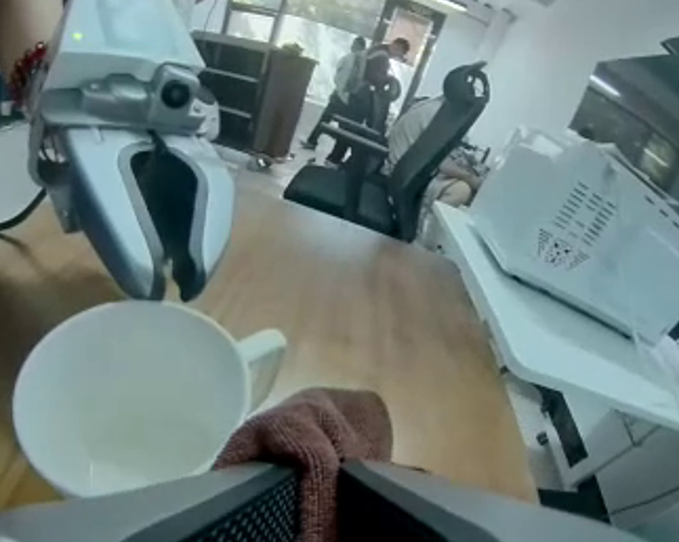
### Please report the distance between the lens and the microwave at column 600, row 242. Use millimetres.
Approx. 442 mm

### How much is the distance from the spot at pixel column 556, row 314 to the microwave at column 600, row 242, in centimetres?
Approx. 13.8 cm

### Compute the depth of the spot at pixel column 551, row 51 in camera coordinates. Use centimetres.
Approx. 258.4 cm

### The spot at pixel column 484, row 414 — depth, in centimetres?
Approx. 27.6 cm

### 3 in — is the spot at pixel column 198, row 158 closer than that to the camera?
Nope

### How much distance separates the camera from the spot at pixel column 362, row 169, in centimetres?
Approx. 112.0 cm

